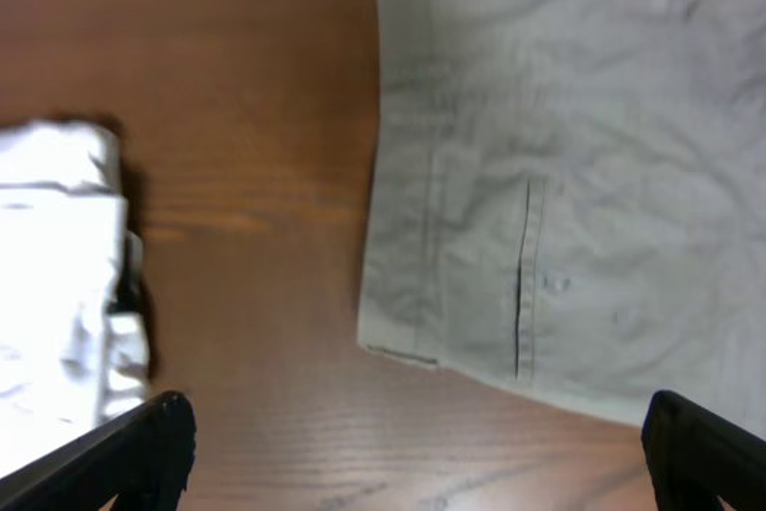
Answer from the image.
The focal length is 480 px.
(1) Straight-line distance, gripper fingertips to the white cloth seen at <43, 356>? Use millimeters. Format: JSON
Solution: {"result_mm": 275}
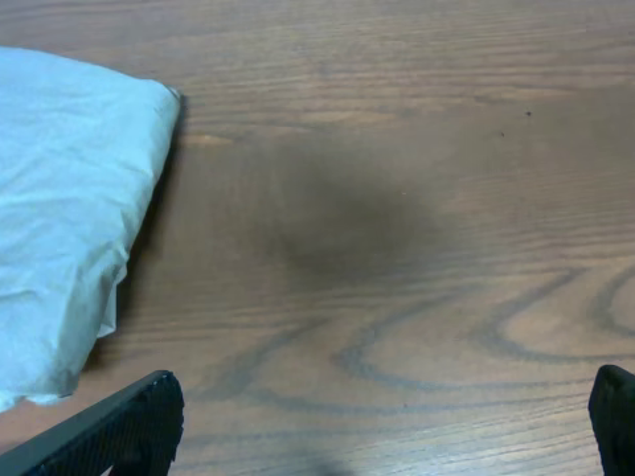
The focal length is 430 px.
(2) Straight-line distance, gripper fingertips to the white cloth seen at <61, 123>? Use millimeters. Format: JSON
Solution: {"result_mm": 370}
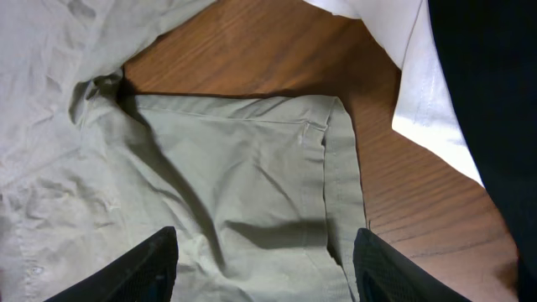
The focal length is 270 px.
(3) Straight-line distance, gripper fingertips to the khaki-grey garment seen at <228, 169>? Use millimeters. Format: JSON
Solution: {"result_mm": 173}
